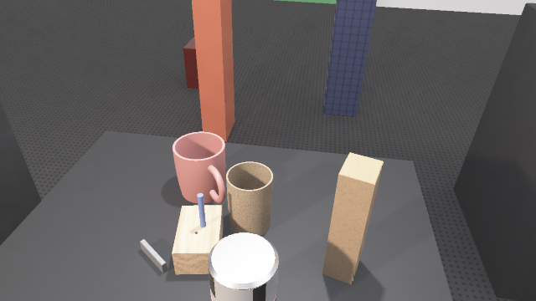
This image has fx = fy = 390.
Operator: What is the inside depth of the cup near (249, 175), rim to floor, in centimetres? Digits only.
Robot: 9
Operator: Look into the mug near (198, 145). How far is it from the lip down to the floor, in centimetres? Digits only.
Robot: 9
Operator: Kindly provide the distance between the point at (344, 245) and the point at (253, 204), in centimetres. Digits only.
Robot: 13
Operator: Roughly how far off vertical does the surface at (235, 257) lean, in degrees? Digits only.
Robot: 90
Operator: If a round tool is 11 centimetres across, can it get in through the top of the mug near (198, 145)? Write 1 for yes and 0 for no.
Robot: 0
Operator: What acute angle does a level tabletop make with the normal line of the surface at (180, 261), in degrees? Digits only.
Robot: 0
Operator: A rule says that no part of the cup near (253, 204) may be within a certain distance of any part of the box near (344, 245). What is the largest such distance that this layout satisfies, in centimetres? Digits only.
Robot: 10
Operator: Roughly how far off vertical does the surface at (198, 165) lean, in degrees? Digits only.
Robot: 0
